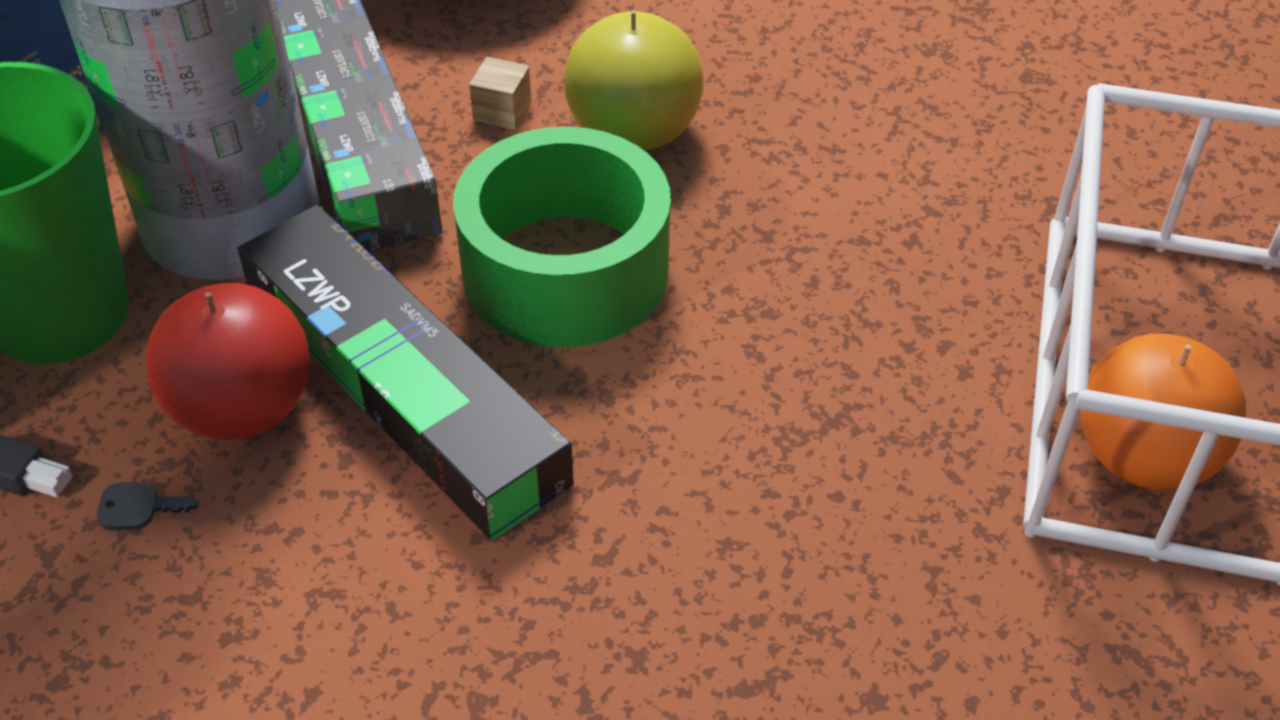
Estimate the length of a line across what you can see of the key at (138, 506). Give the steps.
Physical span ≈ 4.2 cm
Edge pixels: (99, 506), (197, 506)
Span in pixels = 197 − 99 = 98 px
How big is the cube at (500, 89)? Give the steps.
Physical span ≈ 3.4 cm
Edge pixels: (493, 124), (507, 61)
Span in pixels = √((507 − 493)² + (124 − 61)²) = 65 px
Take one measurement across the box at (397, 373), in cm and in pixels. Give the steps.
Physical span ≈ 5.1 cm
Edge pixels: (363, 407), (447, 326)
Span in pixels = √((447 − 363)² + (407 − 326)²) = 117 px
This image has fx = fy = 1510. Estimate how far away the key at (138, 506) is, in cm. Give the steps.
Distance = focal length × physical span ÷ span in pixels = 1510 × 4.2 ÷ 98 = 64.7 cm
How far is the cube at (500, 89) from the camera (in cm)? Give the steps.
Distance = focal length × physical span ÷ span in pixels = 1510 × 3.4 ÷ 65 = 79.0 cm
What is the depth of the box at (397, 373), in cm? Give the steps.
Distance = focal length × physical span ÷ span in pixels = 1510 × 5.1 ÷ 117 = 65.8 cm
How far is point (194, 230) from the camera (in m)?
0.697
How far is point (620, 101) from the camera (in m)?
0.738
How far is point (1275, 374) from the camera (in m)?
0.684
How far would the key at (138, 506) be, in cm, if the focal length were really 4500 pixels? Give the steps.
Distance = focal length × physical span ÷ span in pixels = 4500 × 4.2 ÷ 98 = 192.9 cm
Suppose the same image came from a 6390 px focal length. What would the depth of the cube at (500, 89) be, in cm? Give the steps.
Distance = focal length × physical span ÷ span in pixels = 6390 × 3.4 ÷ 65 = 334.2 cm
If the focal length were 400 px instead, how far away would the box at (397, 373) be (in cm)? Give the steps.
Distance = focal length × physical span ÷ span in pixels = 400 × 5.1 ÷ 117 = 17.4 cm
